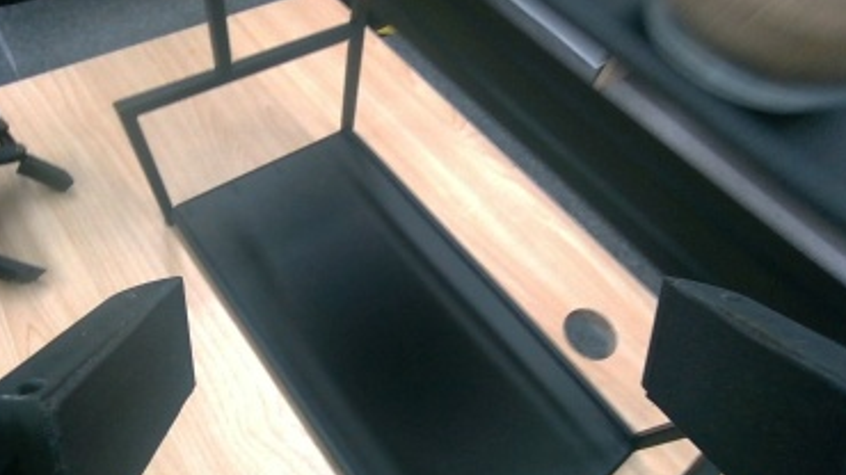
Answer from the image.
Q1. How wide is the small dark round disc at (591, 332) from the gripper's point of view? (in cm) A rough figure will do. Digits only.
A1. 5

Q2. Camera distance of the small dark round disc at (591, 332)? (in cm) A rough figure will do. Digits only.
A2. 44

